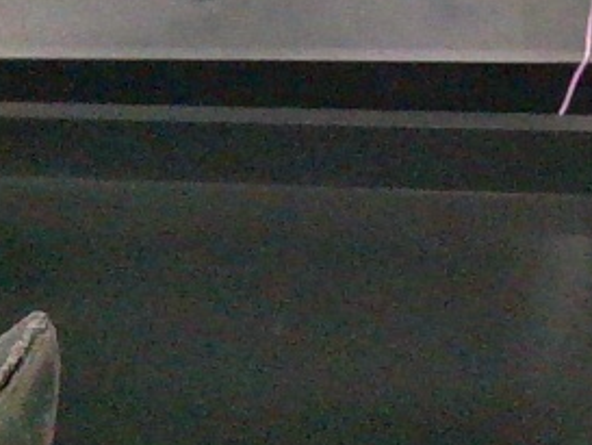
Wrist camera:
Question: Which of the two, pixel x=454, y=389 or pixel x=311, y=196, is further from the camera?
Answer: pixel x=311, y=196

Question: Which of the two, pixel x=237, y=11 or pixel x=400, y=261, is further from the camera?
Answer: pixel x=237, y=11

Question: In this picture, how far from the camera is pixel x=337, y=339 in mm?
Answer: 646

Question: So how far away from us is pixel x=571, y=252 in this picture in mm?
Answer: 704

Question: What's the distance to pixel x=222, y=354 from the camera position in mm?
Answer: 641

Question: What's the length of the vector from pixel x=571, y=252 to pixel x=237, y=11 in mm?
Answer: 561

